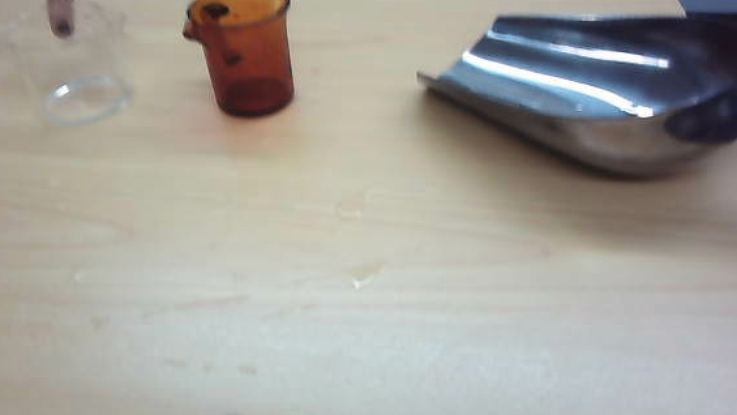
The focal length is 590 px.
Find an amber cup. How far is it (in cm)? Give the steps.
Pixel: (238, 21)
Endpoints: (204, 51), (289, 48)
Size in pixels = √((289 − 204)² + (51 − 48)²) = 85 px
Physical size ≈ 4.9 cm
Depth = focal length × physical size / size in pixels = 590 × 4.9 / 85 = 34.0 cm
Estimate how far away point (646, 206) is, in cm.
28.4
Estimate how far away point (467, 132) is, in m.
0.338
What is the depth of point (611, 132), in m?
0.268
